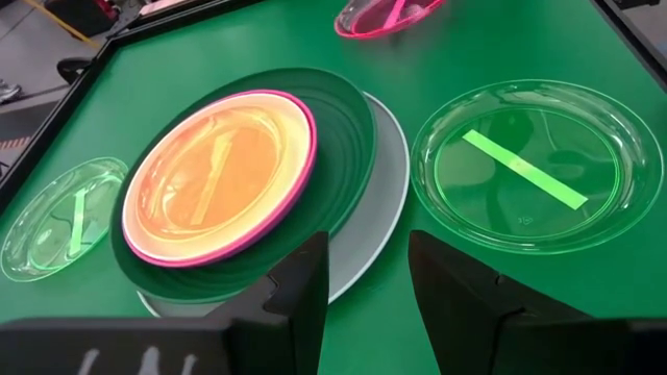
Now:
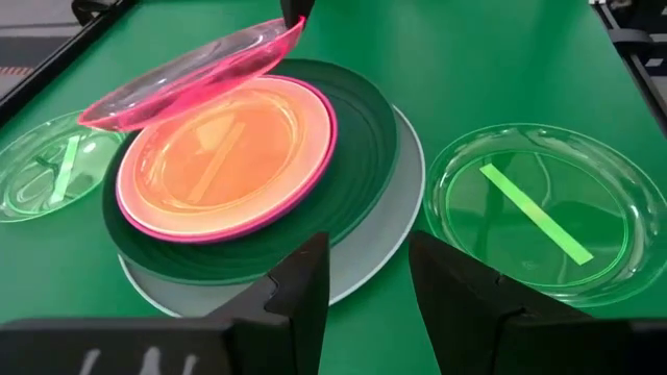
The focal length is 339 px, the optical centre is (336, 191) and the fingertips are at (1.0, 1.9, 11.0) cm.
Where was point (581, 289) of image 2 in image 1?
[578, 232]
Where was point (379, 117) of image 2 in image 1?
[355, 108]
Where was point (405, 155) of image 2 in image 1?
[386, 140]
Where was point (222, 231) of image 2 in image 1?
[225, 247]
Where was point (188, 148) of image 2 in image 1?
[182, 177]
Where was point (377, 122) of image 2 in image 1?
[354, 113]
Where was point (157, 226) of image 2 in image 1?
[165, 255]
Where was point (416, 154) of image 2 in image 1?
[397, 137]
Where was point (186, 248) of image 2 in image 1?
[196, 271]
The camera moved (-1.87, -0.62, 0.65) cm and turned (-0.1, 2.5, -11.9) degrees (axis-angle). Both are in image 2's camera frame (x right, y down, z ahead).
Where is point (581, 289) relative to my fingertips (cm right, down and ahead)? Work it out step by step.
Same point in image 1: (578, 232)
Lens distortion: small
Corrected for the turn = (578, 232) rotated by (0.1, -2.5, 11.9) degrees = (543, 276)
Parallax in x = 543 - 581 = -38 px
Pixels from centre = 543 - 336 = 207 px
Depth = (focal length · move right - pixels from centre · move ahead) / parallax = (339 · (-1.87) - 207 · 0.65) / (-38) = (-633.93 - 134.55) / (-38) = -768.48 / (-38) = 20.2 cm
Right of the camera ≈ 14.8 cm
Down from the camera ≈ 5.9 cm
Offset = (right, down, depth) - fingertips = (14.8, 5.9, 20.2) - (1.0, 1.9, 11.0) = (13.8, 4.0, 9.2) cm
Between the fingers? no
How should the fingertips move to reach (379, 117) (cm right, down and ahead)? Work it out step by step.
Same point in image 1: (355, 108)
Lens distortion: small
Corrected for the turn = (355, 108) rotated by (0.1, -2.5, 11.9) degrees = (357, 112)
Parallax in x = 357 - 379 = -22 px
Pixels from centre = 357 - 336 = 21 px
Depth = (focal length · move right - pixels from centre · move ahead) / parallax = (339 · (-1.87) - 21 · 0.65) / (-22) = (-633.93 - 13.65) / (-22) = -647.58 / (-22) = 29.4 cm
Right of the camera = (x - centre x) · depth / focal length = (379 - 336) · 29.4 / 339 = 3.7 cm
Down from the camera = (y - centre y) · depth / focal length = (117 - 191) · 29.4 / 339 = -6.4 cm
Offset = (right, down, depth) - fingertips = (3.7, -6.4, 29.4) - (1.0, 1.9, 11.0) = (2.7, -8.3, 18.4) cm
Between the fingers? no
